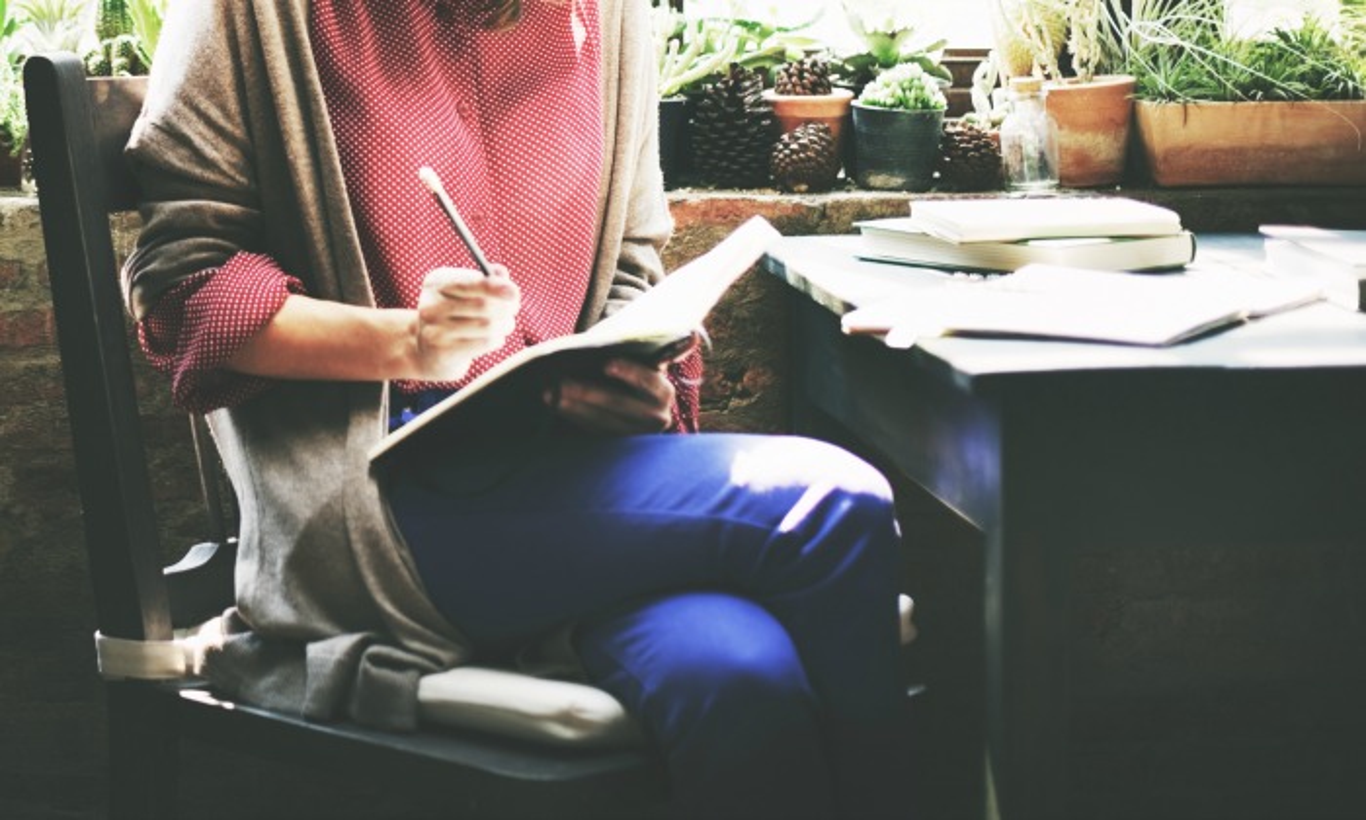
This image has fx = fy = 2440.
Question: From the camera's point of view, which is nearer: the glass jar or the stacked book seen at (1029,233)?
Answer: The stacked book

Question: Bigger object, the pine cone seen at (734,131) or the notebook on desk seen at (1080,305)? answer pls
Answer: The notebook on desk

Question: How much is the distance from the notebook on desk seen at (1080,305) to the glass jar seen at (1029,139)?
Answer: About 1.7ft

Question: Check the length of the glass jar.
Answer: About 0.3ft

